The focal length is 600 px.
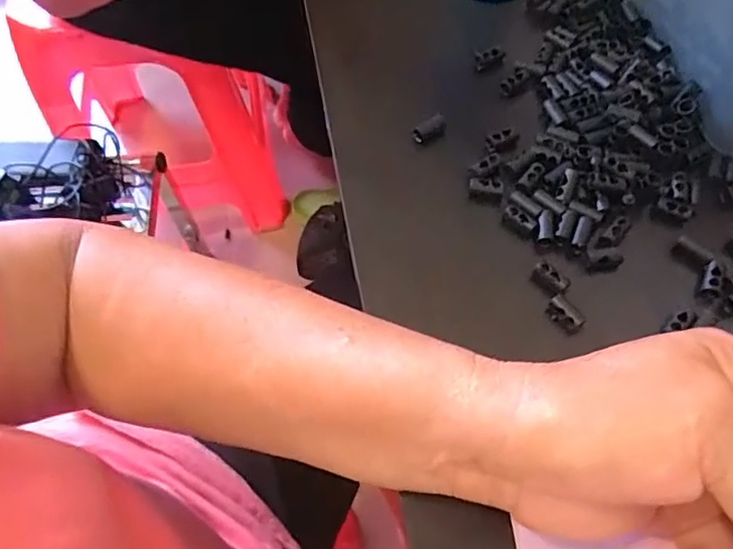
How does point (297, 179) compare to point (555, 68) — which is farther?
point (297, 179)

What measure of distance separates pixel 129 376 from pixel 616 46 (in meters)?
0.328

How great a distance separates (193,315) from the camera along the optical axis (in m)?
0.258

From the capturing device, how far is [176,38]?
79.3 centimetres

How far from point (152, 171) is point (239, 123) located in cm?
17.0

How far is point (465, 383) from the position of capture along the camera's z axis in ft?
0.671

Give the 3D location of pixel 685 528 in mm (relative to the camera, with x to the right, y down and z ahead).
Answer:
(118, 94, 215)

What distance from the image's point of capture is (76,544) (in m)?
0.213

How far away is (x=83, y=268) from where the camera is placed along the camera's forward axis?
0.274 metres

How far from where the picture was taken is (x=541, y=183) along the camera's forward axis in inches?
12.50

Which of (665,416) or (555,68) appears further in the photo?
(555,68)

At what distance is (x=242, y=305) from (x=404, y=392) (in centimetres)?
8.4

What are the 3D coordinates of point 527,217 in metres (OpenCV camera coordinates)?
(0.083, -0.029, 0.305)

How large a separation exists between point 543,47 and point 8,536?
365mm

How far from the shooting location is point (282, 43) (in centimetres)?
77.0

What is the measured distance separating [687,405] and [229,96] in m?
0.910

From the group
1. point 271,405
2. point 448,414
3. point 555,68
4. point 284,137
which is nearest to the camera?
point 448,414

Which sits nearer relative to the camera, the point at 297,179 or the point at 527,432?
the point at 527,432

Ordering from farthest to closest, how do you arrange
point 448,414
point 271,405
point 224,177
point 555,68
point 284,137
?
point 284,137
point 224,177
point 555,68
point 271,405
point 448,414

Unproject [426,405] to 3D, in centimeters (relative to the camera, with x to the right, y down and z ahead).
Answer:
(2.1, 4.6, 20.6)

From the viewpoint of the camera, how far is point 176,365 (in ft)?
0.827

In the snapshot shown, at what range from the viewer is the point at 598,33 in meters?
0.369

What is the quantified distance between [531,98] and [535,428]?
0.769ft
